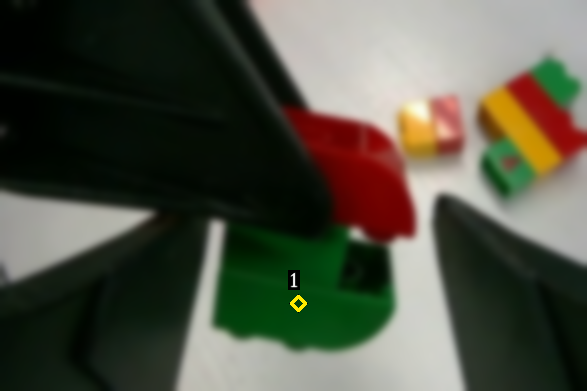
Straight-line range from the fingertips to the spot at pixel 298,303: 2.9 centimetres.
